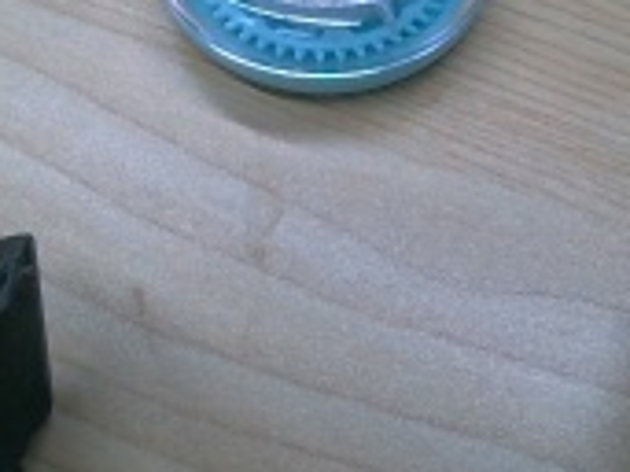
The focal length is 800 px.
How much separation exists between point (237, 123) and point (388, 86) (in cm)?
2.4

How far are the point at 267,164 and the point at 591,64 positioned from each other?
2.13 inches

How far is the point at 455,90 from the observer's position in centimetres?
12.4

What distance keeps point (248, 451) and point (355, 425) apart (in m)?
0.013

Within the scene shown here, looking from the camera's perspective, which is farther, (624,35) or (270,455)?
(624,35)

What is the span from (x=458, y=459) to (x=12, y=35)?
3.70 inches

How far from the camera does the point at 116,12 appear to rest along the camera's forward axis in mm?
130

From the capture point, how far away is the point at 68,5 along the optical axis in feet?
0.429

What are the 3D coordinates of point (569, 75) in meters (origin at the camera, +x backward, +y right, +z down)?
(-0.125, 0.040, -0.025)

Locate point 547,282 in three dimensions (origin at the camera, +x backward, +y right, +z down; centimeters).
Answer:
(-10.9, 3.1, 0.6)

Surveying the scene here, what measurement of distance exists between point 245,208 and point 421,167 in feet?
0.087

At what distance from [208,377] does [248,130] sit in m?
0.038

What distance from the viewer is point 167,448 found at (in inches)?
3.87

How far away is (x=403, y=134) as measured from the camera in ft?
0.392

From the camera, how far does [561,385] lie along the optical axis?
0.102 m

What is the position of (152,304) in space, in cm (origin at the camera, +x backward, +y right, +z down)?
(-10.7, -2.2, 0.9)

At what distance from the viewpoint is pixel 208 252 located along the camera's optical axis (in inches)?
4.34

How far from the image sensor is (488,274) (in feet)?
0.359

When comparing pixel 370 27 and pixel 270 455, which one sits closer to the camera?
pixel 270 455

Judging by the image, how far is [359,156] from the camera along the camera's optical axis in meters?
0.118
